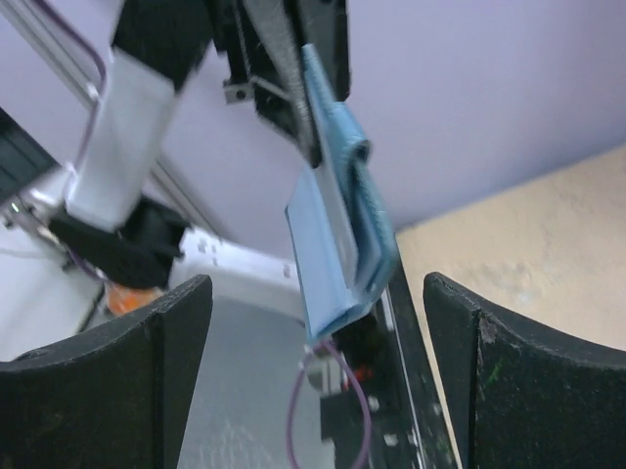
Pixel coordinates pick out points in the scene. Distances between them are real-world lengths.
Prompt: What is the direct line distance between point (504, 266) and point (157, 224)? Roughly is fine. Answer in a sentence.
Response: It comes to 19 inches.

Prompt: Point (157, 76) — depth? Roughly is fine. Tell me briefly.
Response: 11 inches, roughly.

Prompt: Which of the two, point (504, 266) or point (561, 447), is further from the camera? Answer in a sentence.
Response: Point (504, 266) is farther.

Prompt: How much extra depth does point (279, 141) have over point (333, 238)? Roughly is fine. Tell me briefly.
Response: Roughly 18 inches.

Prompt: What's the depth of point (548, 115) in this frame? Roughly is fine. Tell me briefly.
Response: Roughly 25 inches from the viewpoint.

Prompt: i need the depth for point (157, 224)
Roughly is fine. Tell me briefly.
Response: Looks like 17 inches.

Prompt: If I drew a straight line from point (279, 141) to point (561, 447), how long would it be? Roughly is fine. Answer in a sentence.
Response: I get 25 inches.

